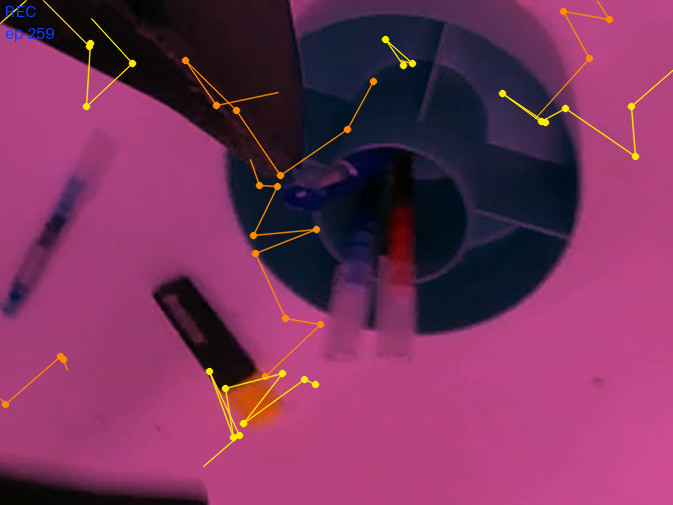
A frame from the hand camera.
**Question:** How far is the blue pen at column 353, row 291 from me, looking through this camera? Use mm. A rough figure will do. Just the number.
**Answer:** 364

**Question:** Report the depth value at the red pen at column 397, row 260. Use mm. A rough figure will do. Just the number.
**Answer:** 373

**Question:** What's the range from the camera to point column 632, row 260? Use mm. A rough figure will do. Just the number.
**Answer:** 484

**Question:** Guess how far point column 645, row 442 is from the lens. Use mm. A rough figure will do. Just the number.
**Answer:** 546

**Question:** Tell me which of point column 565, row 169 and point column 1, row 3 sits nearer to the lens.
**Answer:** point column 1, row 3

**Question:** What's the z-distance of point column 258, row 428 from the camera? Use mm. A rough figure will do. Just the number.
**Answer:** 593

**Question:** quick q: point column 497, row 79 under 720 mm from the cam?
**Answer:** yes

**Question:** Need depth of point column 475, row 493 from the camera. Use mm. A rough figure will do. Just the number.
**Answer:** 594

